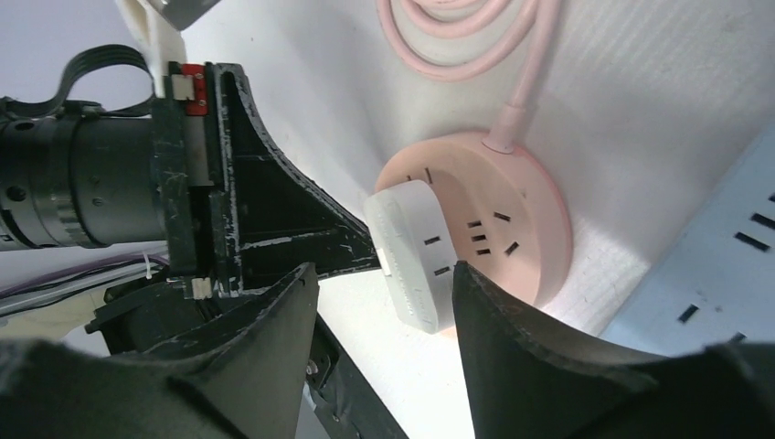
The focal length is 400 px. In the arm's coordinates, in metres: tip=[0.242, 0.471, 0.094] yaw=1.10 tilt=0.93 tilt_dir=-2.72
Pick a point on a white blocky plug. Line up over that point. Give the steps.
White blocky plug: at (411, 261)
Where the gripper would land: (413, 248)
Gap right in the image ≈ 0.000 m
Gap up in the image ≈ -0.006 m
Image right, in the arm's axes = (cos(yaw), sin(yaw)) = (cos(1.10), sin(1.10)) = (0.454, 0.891)
Image up, in the arm's axes = (-sin(yaw), cos(yaw)) = (-0.891, 0.454)
Move = gap right × image right + gap up × image up = 0.000 × (0.454, 0.891) + (-0.006) × (-0.891, 0.454) = (0.005, -0.003) m
New position = tip + move = (0.242, 0.471) + (0.005, -0.003) = (0.247, 0.468) m
Distance to move = √(0.005² + (-0.003)²) = 0.006 m
Lined up before moving (within 0.02 m)? 0.006 < 0.02, so yes
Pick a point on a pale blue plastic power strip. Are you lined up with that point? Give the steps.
Pale blue plastic power strip: at (722, 257)
Where the gripper would land: (413, 248)
Gap right in the image ≈ 0.092 m
Gap up in the image ≈ 0.019 m (measured in the arm's xy plane; from this camera angle, the point appears below the landing spot)
Image right, in the arm's axes = (cos(yaw), sin(yaw)) = (cos(1.10), sin(1.10)) = (0.454, 0.891)
Image up, in the arm's axes = (-sin(yaw), cos(yaw)) = (-0.891, 0.454)
Move = gap right × image right + gap up × image up = 0.092 × (0.454, 0.891) + 0.019 × (-0.891, 0.454) = (0.025, 0.091) m
New position = tip + move = (0.242, 0.471) + (0.025, 0.091) = (0.267, 0.562) m
Distance to move = √(0.025² + 0.091²) = 0.094 m
Lined up (within 0.02 m)? 0.094 ≥ 0.02, so no
